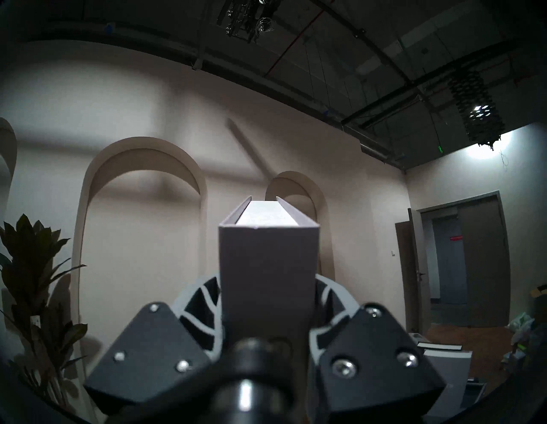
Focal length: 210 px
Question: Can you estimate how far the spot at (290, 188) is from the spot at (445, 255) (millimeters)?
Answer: 4944 millimeters

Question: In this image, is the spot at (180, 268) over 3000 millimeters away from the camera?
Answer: no

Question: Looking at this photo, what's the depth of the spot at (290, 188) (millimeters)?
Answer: 2217 millimeters

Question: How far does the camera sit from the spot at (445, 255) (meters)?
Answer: 4.532 meters

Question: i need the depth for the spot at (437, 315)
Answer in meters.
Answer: 3.624 meters

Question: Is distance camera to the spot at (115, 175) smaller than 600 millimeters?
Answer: no

